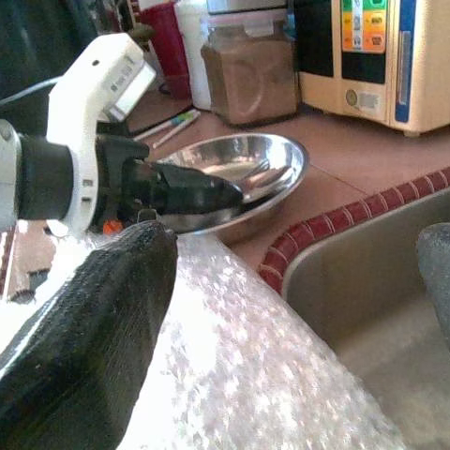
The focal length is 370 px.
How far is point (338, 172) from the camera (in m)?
0.373
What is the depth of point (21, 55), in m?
0.410
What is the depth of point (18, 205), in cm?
19.3
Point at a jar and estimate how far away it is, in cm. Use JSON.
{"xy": [247, 51], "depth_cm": 47.4}
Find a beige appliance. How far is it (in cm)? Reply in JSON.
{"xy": [409, 66], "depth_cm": 36.4}
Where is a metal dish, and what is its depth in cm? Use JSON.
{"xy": [232, 157], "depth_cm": 35.5}
